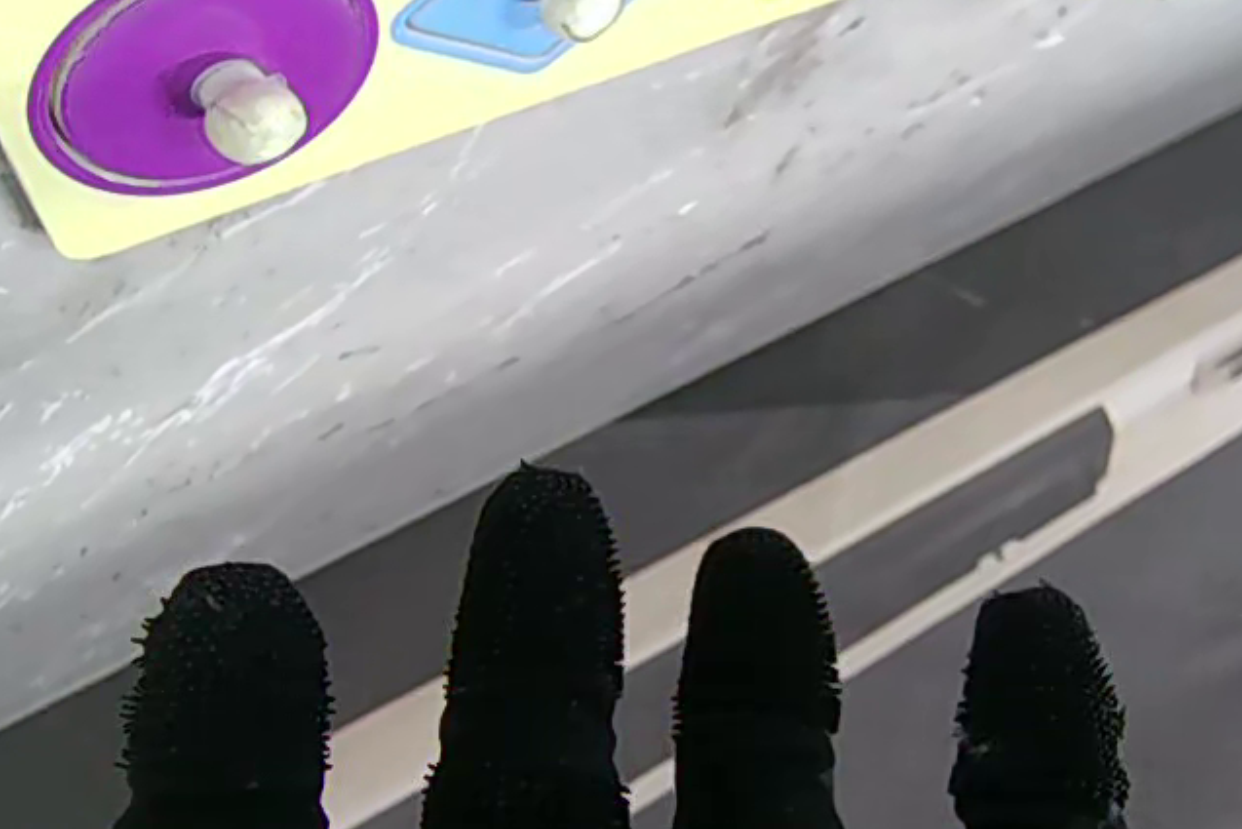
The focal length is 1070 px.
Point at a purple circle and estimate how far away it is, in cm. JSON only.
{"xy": [238, 2], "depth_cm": 13.9}
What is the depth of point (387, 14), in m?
0.158
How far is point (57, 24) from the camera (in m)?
0.126
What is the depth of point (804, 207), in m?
0.390
